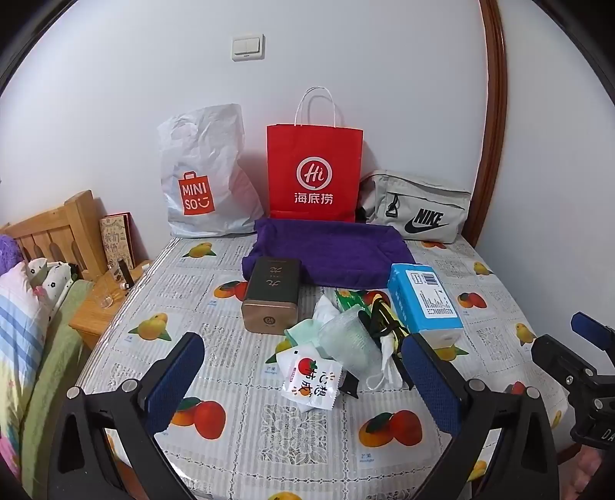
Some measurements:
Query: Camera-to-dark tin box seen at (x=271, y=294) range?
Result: The dark tin box seen at (x=271, y=294) sits about 13.2 inches away.
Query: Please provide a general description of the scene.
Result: A table with a patterned cover stands against a pale wall and holds several bags, a folded cloth, boxes and a pile of soft packaging. Part of a bed and a small wooden surface are visible to the left. Dark gripper arms with blue pads extend into the view from the lower edge and the right side.
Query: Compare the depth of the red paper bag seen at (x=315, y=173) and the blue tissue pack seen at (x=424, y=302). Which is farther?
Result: The more distant is the red paper bag.
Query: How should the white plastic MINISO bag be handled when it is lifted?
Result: It should be gripped gently by its gathered top and lifted slowly so that the thin plastic does not tear.
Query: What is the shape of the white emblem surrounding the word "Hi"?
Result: It is circular.
